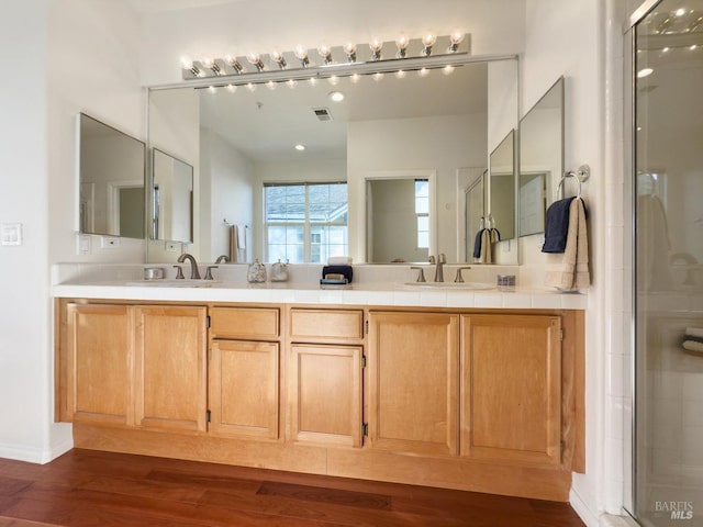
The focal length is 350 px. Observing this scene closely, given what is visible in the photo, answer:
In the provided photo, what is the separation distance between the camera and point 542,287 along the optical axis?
174 centimetres

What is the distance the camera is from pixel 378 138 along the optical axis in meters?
2.21

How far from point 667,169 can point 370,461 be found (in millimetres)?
1766

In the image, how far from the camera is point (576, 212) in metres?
1.40

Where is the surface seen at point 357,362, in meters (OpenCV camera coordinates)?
(0.03, 0.45, 1.58)

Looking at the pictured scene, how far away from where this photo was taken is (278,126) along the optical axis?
232 cm

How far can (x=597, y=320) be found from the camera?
1356 millimetres

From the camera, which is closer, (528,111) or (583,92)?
(583,92)

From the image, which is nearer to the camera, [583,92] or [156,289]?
[583,92]

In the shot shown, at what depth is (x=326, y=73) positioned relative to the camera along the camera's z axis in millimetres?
2225

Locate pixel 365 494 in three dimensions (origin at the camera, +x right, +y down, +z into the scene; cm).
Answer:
(6, 105, 159)

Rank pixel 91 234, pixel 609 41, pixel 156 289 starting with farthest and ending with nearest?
pixel 91 234 → pixel 156 289 → pixel 609 41

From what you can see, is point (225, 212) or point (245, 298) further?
point (225, 212)

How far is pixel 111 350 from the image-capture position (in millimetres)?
1798

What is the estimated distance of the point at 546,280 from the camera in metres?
1.56

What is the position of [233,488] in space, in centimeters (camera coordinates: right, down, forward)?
(-55, 104, 162)

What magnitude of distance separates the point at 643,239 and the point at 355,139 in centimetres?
157

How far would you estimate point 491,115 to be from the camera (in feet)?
6.98

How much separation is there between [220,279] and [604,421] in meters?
2.19

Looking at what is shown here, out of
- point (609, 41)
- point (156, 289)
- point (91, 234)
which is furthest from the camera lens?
point (91, 234)

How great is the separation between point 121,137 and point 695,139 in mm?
2942

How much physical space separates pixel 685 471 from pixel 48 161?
10.4 ft

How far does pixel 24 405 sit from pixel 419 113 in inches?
108
